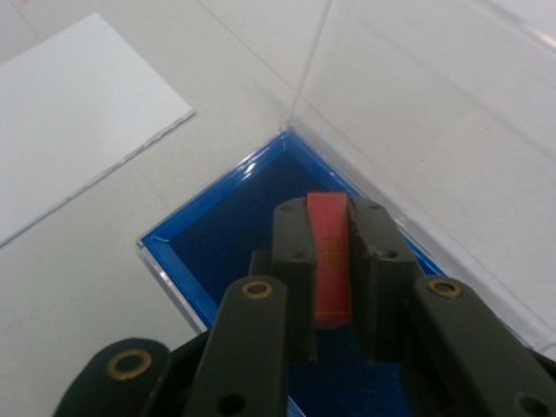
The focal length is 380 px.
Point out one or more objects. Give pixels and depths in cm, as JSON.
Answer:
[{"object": "blue tray", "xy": [230, 230], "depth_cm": 15.8}]

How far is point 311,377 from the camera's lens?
5.26 inches

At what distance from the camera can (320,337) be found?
0.139 meters

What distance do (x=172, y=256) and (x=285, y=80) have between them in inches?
4.56

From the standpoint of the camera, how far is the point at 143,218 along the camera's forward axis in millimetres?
180

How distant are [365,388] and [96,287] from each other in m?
0.119

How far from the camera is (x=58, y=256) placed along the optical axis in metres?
0.174

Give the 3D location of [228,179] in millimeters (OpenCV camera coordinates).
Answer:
(-21, -12, 165)

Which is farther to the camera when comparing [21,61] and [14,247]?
[21,61]

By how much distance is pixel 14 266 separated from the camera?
17.3 cm

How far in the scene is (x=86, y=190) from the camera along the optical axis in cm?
18.9

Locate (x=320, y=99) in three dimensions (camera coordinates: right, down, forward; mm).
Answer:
(23, -58, 202)

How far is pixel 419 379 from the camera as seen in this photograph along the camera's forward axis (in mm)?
70

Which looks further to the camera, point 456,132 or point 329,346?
point 456,132

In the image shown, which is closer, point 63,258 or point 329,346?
point 329,346

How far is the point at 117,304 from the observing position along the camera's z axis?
0.164m

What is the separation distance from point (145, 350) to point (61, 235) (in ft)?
0.466
